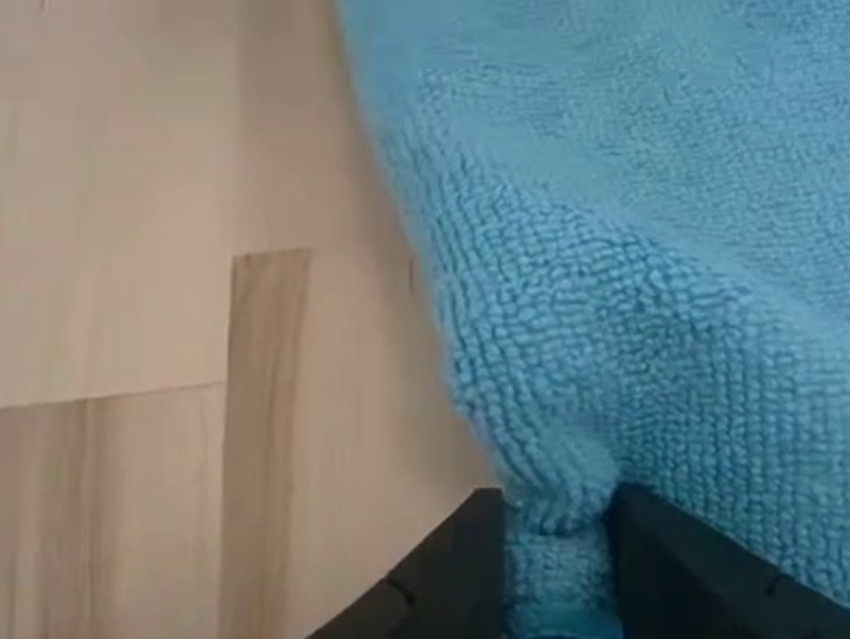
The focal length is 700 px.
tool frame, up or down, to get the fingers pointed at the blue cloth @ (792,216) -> up
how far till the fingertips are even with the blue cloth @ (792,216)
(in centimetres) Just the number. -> 2.5
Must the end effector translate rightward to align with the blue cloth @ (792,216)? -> yes
